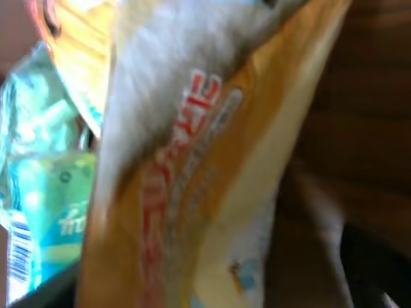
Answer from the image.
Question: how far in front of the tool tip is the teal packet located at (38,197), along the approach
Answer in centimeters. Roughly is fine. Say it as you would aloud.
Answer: Two centimetres

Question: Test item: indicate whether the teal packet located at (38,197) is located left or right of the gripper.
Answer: Left

